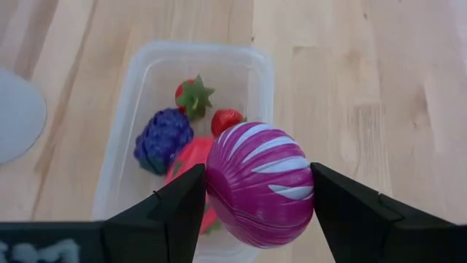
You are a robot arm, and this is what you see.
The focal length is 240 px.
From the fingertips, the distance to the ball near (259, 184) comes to 2.3 cm.
